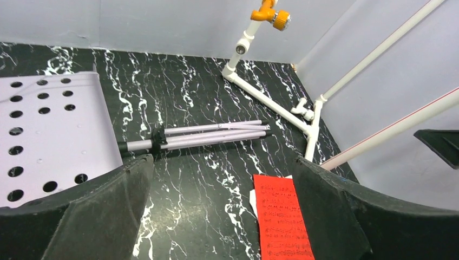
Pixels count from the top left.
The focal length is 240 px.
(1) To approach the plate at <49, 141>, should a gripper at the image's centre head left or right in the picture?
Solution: left
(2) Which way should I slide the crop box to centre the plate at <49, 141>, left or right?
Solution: left
